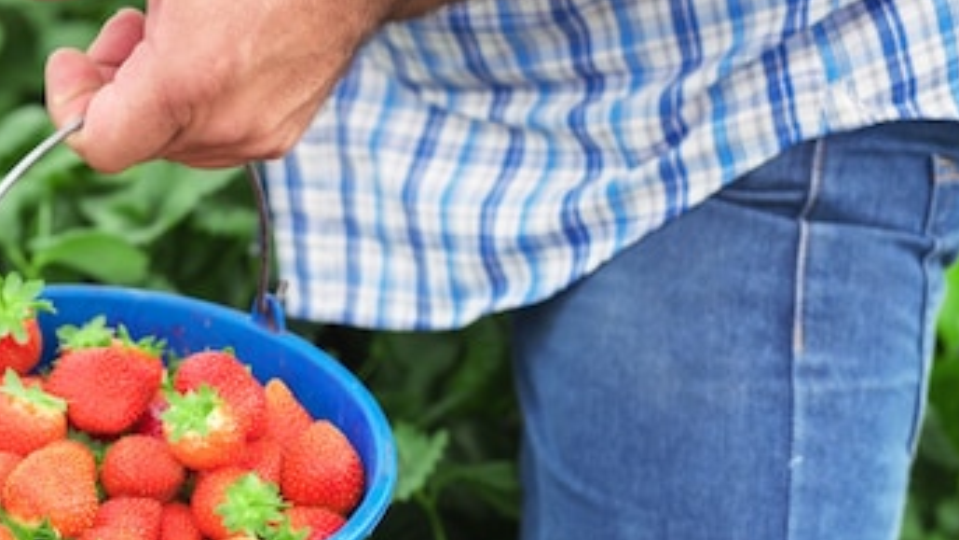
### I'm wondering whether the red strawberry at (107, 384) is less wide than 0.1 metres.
yes

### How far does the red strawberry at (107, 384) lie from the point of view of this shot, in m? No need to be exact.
1.3 metres, roughly.

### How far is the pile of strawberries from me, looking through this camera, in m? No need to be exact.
The camera is 1.2 metres from the pile of strawberries.

